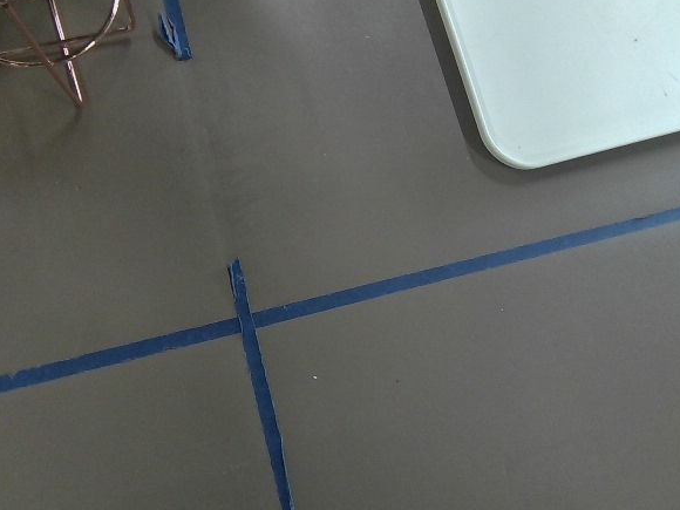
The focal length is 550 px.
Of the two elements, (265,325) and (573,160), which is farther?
(573,160)

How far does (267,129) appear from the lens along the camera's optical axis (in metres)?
0.36

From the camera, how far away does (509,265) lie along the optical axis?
1.255 feet

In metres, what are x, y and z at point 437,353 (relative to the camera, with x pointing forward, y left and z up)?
(0.363, -0.065, -0.065)

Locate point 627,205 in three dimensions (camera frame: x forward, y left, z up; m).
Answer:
(0.410, -0.216, 0.037)

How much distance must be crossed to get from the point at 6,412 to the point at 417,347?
0.811ft

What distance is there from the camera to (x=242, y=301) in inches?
13.44

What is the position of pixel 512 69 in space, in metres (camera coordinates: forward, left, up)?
(0.405, -0.128, 0.138)

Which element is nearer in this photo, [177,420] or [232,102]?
[177,420]

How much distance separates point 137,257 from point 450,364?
0.695 ft

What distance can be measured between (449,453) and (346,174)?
0.640 feet

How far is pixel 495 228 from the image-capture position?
0.39 metres

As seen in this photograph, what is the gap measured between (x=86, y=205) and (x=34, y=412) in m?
0.12

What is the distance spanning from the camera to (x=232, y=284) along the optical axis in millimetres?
342

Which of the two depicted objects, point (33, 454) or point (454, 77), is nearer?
point (33, 454)

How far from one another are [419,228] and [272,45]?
16.0 centimetres

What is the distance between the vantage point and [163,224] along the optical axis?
33.8 cm

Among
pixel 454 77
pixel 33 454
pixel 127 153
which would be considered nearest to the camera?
pixel 33 454

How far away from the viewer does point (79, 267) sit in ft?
1.06

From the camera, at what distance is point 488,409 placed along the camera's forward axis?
364 millimetres

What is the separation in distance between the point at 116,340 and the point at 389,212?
7.49 inches

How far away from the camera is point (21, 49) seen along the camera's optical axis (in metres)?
0.34

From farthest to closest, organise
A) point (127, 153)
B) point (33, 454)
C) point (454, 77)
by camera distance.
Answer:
point (454, 77) → point (127, 153) → point (33, 454)
